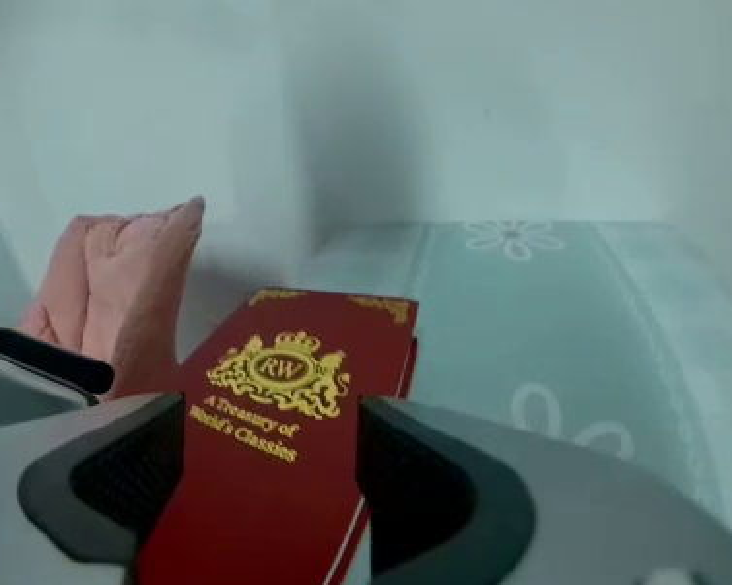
### Which sits further from the lens, the spot at column 28, row 245 or the spot at column 490, row 276?
spot at column 28, row 245

### In this photo, does the spot at column 459, row 339 lie less than 200 mm from the point the shot was taken from? Yes or no?
no

### depth of the spot at column 187, row 230
(in mm) Just the number.
417

### What depth does the camera see the spot at column 251, row 63 at in mm? Just the number.
480

